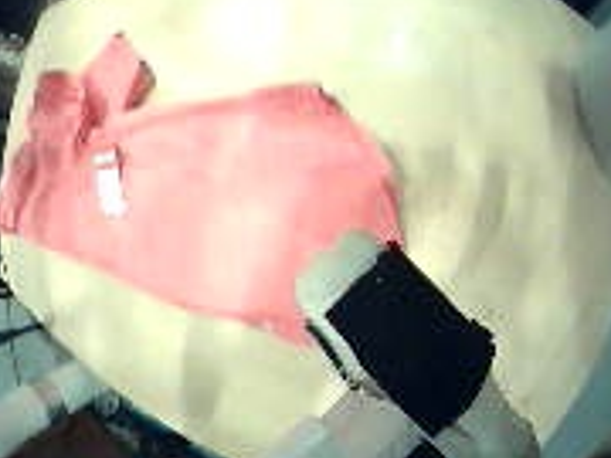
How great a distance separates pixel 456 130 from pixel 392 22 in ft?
0.413

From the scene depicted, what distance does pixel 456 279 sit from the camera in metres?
0.237

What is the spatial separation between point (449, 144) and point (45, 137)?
51.9 cm

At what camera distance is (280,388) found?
0.274 metres

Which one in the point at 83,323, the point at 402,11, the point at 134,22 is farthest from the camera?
the point at 83,323

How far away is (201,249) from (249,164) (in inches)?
4.03

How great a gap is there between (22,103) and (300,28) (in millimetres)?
644

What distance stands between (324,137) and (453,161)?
12.4cm

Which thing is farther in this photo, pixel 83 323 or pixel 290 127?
pixel 83 323

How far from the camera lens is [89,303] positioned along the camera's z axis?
1.020ft

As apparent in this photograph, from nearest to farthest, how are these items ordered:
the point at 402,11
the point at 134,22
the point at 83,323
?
the point at 402,11 < the point at 134,22 < the point at 83,323

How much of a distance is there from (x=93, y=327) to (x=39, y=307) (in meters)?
0.219

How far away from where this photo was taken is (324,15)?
22.4 cm

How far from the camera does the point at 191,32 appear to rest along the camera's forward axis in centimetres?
24.3

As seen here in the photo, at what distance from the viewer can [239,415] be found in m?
0.287

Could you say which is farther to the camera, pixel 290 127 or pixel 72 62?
pixel 72 62

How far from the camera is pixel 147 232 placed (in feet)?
0.846

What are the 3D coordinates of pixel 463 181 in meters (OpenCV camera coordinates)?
(0.150, -0.041, 0.228)

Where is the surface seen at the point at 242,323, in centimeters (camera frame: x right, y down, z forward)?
(-6.6, 10.8, 27.3)

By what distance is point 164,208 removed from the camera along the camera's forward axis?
255mm

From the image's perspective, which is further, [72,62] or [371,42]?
[72,62]

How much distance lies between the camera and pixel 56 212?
0.257 m

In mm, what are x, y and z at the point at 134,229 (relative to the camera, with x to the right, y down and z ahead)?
(-204, 2, 262)
